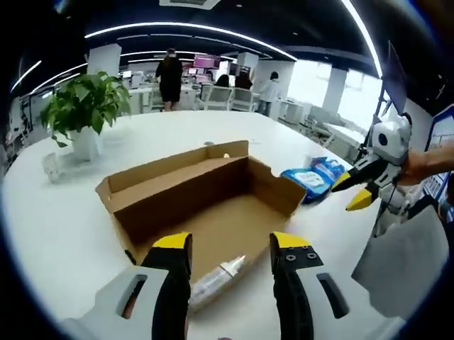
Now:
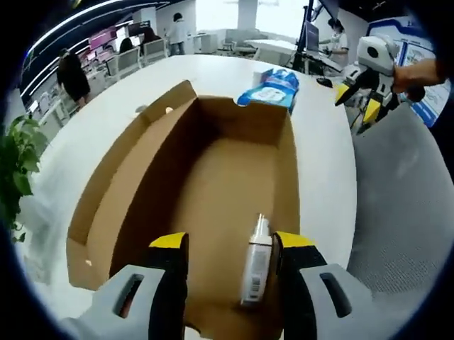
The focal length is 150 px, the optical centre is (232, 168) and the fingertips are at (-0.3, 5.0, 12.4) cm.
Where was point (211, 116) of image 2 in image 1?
[250, 175]
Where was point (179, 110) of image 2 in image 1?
[230, 159]
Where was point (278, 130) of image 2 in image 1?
[294, 206]
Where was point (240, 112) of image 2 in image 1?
[271, 180]
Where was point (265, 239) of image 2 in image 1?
[233, 271]
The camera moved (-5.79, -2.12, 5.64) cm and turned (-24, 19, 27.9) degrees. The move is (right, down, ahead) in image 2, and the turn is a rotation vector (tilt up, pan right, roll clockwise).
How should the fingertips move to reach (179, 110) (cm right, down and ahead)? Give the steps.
Match in image 1: (230, 159)
Lens distortion: too large to triangulate
Depth ≈ 21.8 cm
Right of the camera ≈ -8.5 cm
Down from the camera ≈ -9.4 cm
Offset = (right, down, depth) − fingertips = (-8.5, -9.4, 21.8) − (-0.3, 5.0, 12.4) = (-8.2, -14.4, 9.4) cm
Is that point where the fingertips would close? no
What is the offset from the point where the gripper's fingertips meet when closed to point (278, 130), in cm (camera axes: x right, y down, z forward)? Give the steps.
Match in image 1: (294, 206)
Lens distortion: too large to triangulate
Depth ≈ 25.1 cm
Right of the camera ≈ 8.1 cm
Down from the camera ≈ -6.7 cm
Offset = (right, down, depth) − fingertips = (8.1, -6.7, 25.1) − (-0.3, 5.0, 12.4) = (8.4, -11.7, 12.7) cm
Is that point where the fingertips would close? no
